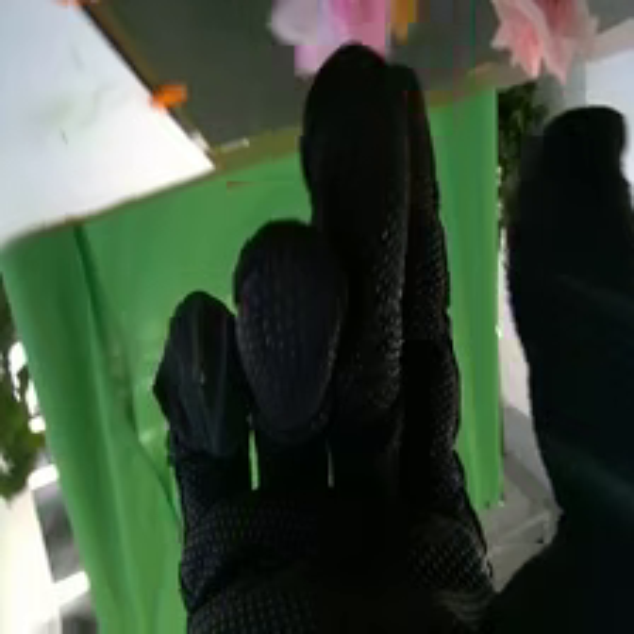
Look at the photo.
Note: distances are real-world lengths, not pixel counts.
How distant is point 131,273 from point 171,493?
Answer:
1.7 ft
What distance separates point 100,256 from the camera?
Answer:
3.9 ft
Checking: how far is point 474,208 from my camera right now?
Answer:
4.3 ft
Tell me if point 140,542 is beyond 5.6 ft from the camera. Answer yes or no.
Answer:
no
